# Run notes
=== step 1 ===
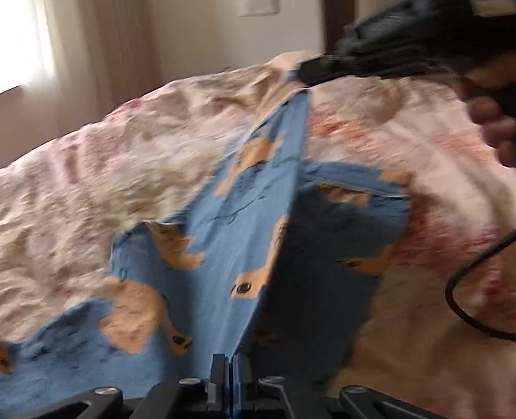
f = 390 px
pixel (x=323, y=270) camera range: 26.1 cm
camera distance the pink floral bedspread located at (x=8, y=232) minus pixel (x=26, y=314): 8.1 cm
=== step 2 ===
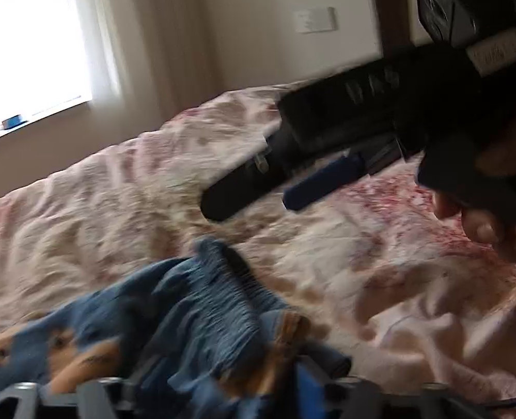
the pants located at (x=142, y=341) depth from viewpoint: 16.9 cm
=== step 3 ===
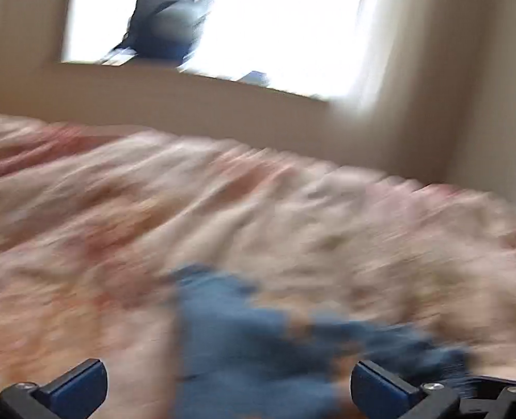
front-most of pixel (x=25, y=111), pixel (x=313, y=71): pixel (x=25, y=111)
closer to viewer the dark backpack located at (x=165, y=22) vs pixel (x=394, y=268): pixel (x=394, y=268)
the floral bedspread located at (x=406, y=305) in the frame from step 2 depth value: 18.8 cm
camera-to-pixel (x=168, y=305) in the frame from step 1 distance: 23.3 cm
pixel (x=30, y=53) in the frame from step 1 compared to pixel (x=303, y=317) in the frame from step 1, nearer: pixel (x=303, y=317) in the frame from step 1
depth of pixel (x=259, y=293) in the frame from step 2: 18.2 cm
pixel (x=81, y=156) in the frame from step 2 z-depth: 153.6 cm
